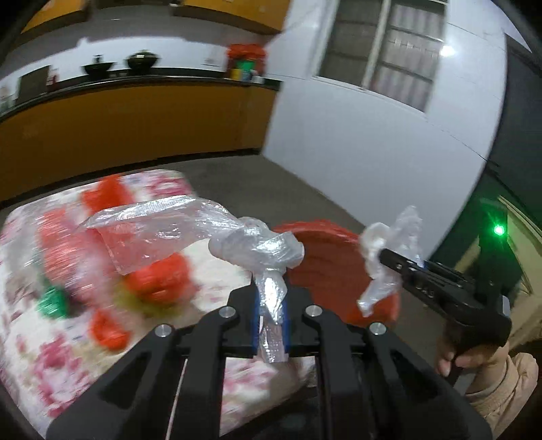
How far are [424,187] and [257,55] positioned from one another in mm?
2047

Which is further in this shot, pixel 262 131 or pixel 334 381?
pixel 262 131

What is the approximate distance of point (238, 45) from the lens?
1.637 m

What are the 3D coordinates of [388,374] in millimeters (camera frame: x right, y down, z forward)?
(38, 50, 45)

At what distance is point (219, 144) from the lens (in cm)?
185.5

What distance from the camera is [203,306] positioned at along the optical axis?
0.257m

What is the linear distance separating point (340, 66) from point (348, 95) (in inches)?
18.71

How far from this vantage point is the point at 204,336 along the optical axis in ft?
0.215

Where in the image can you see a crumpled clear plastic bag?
(217,234)

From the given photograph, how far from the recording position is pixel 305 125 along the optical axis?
1739 mm

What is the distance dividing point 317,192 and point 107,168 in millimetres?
1826

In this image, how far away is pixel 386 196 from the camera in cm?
133.4

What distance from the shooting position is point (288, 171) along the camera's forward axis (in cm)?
204.4

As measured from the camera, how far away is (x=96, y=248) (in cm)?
19.5

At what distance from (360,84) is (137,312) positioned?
1993 mm

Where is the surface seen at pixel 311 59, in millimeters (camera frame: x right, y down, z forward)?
(391, -1508, 1480)

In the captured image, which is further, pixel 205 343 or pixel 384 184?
pixel 384 184

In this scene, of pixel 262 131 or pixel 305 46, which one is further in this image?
pixel 262 131

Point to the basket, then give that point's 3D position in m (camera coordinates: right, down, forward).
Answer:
(325, 257), at (0.137, 0.090, 0.489)
